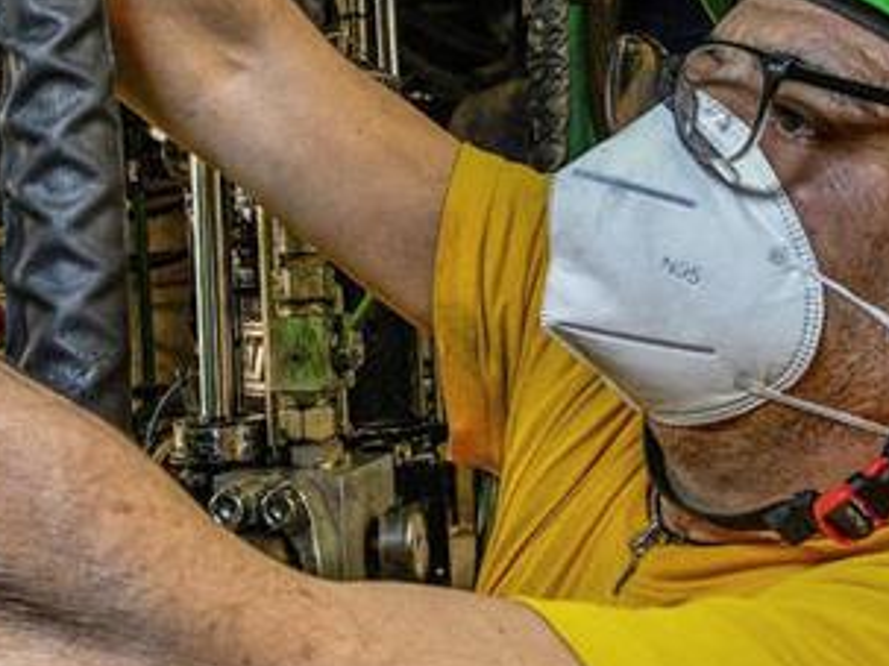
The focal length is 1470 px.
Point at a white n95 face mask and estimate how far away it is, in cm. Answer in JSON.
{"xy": [688, 277], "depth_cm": 58.4}
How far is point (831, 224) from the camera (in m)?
0.586
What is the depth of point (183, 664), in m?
0.369
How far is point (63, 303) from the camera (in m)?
0.384
